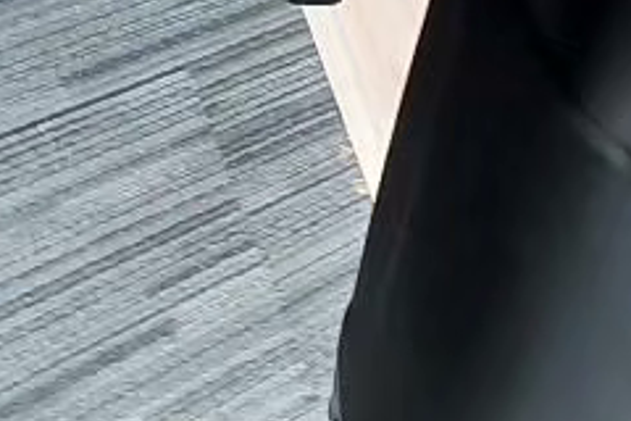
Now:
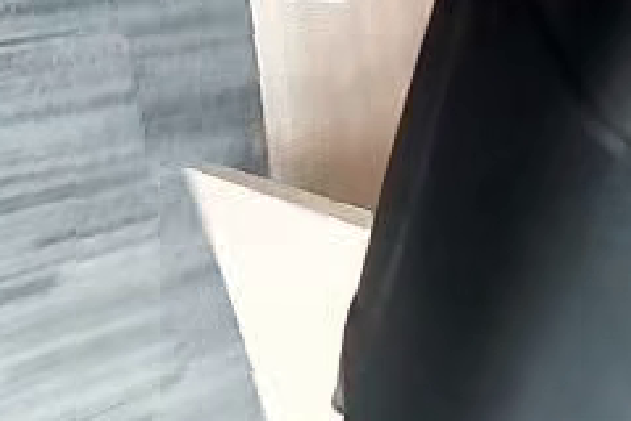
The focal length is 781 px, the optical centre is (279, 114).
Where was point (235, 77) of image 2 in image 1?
[305, 95]
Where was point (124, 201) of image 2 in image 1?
[225, 232]
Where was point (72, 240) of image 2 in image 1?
[183, 281]
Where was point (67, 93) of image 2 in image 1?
[146, 141]
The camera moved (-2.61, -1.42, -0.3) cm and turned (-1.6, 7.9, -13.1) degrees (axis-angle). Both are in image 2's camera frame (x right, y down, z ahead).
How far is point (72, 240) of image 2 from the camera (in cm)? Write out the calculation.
Match in image 1: (183, 281)
Lens distortion: small
Without the rotation = (183, 281) rotated by (1.6, -7.9, 13.1) degrees = (39, 224)
Disparity in x = 39 − 72 = -33 px
Pixels from centre = 39 − 279 = -240 px
Depth = (focal length × move right − pixels from centre × move ahead) ÷ disparity = (781 × (-2.61) − (-240) × (-0.3)) ÷ (-33) = (-2038.41 − 72) ÷ (-33) = -2110.41 ÷ (-33) = 64.0 cm
